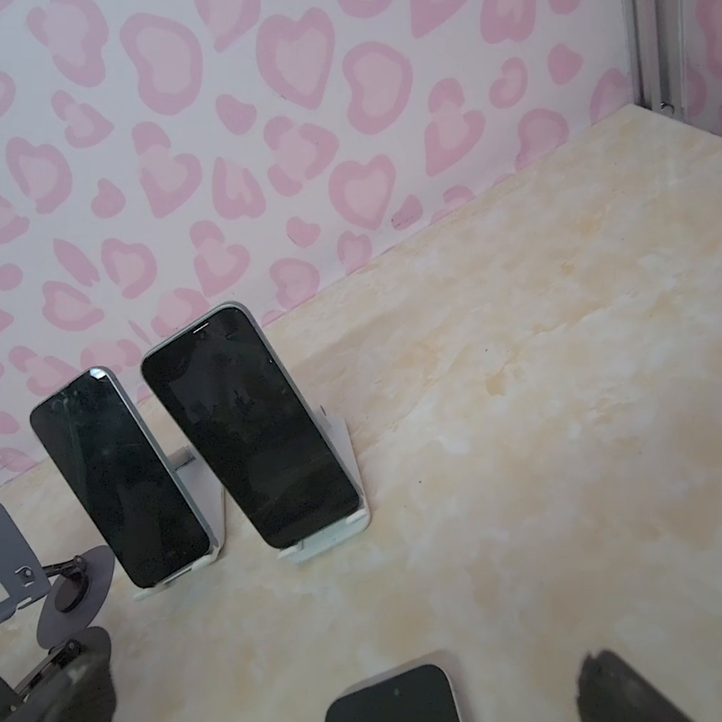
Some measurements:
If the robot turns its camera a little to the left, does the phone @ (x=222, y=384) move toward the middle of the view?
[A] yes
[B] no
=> [A]
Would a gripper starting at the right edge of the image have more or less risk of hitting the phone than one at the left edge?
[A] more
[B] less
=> [B]
